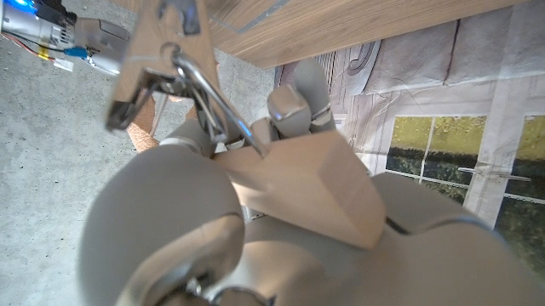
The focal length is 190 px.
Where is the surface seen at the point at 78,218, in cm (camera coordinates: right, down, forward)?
(-65.7, 19.3, 65.8)

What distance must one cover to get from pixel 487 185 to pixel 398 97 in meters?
0.24

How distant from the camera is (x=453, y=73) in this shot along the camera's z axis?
39.1cm

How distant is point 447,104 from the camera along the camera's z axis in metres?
0.40

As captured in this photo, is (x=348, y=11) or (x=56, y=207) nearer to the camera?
(x=348, y=11)

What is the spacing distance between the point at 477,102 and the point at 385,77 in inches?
7.82

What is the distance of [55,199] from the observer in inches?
24.18

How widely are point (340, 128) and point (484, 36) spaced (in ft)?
1.11

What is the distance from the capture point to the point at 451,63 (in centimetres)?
39.5

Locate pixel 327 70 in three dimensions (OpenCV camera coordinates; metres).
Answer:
(0.209, -0.283, 0.672)

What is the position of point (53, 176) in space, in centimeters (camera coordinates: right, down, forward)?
(-68.0, 5.4, 60.0)

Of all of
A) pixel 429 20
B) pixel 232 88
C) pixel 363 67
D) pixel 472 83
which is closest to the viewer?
pixel 472 83

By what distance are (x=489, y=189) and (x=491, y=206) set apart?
2.8 cm

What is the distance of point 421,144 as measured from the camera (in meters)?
0.42

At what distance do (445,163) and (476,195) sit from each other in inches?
2.75

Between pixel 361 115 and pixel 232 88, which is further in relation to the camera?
pixel 232 88

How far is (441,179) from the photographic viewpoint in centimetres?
38.5

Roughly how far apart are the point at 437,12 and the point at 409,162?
286 millimetres

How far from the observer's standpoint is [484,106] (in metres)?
0.35

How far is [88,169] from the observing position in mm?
649

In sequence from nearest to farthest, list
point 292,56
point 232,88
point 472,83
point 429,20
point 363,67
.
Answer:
point 472,83 → point 429,20 → point 363,67 → point 292,56 → point 232,88

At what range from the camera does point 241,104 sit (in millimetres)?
919

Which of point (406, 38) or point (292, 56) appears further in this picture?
point (292, 56)
